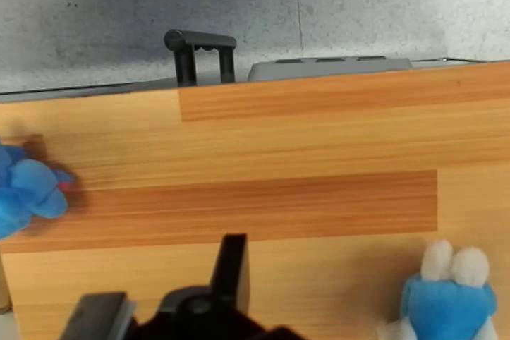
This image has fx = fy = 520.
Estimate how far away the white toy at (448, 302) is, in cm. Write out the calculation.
Actual size ~ 4.4 cm
Endpoints: (400, 305), (496, 300)
Size in the image = sqrt((496 - 400)**2 + (305 - 300)**2) = 96 px
Depth = focal length * actual size / size in the image = 520 * 4.4 / 96 = 23.8 cm
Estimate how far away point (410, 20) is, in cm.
77.9
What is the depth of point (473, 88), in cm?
23.4
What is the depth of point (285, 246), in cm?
26.1
